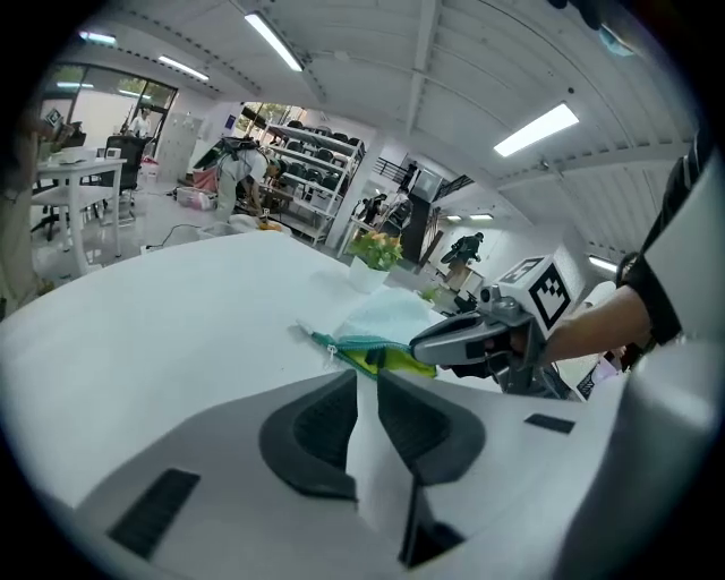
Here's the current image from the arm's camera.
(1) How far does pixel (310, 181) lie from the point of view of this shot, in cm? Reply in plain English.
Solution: Measured from the camera, pixel (310, 181) is 266.3 cm away.
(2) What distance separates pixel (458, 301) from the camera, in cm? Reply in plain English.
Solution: The distance between the lens and pixel (458, 301) is 278.5 cm.
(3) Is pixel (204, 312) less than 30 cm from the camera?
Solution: Yes.
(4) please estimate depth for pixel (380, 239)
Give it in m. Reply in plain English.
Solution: The z-distance from the camera to pixel (380, 239) is 0.365 m.
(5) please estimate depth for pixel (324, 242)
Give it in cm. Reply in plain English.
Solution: In this image, the depth of pixel (324, 242) is roughly 341.7 cm.
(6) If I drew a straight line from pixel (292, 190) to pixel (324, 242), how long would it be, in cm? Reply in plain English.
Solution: The straight-line distance between pixel (292, 190) and pixel (324, 242) is 148.2 cm.
